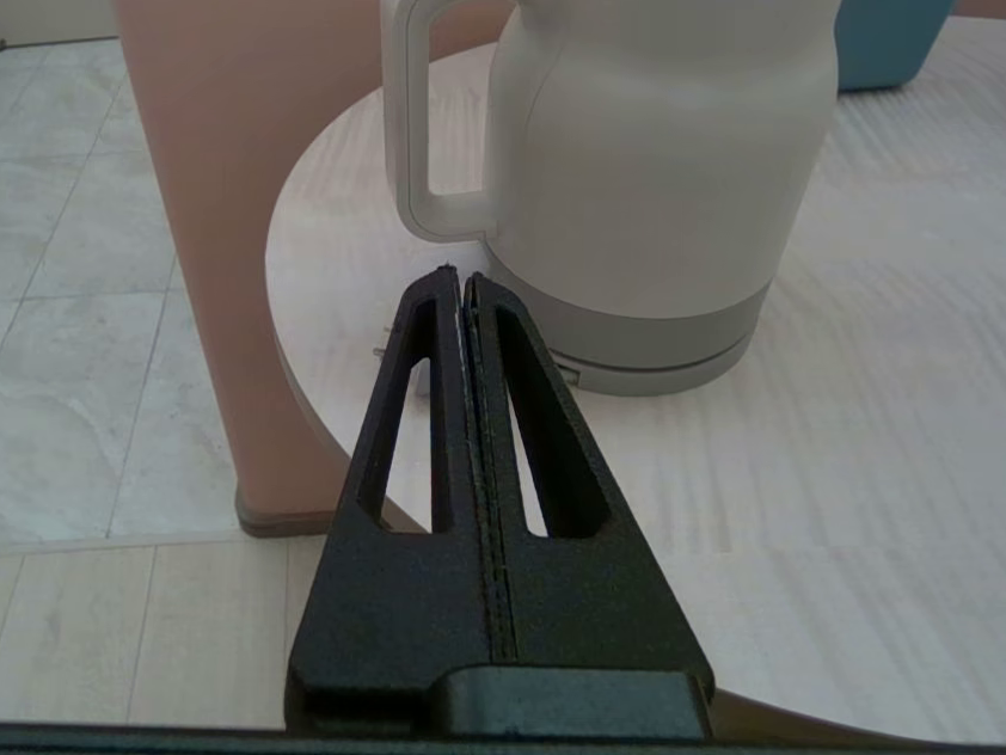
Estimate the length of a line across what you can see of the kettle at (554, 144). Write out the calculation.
Actual size ≈ 16.7 cm
Edges: (386, 144), (821, 144)
Size in pixels = 821 - 386 = 435 px
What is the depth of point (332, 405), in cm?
35.1
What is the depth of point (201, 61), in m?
0.672
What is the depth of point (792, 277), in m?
0.411
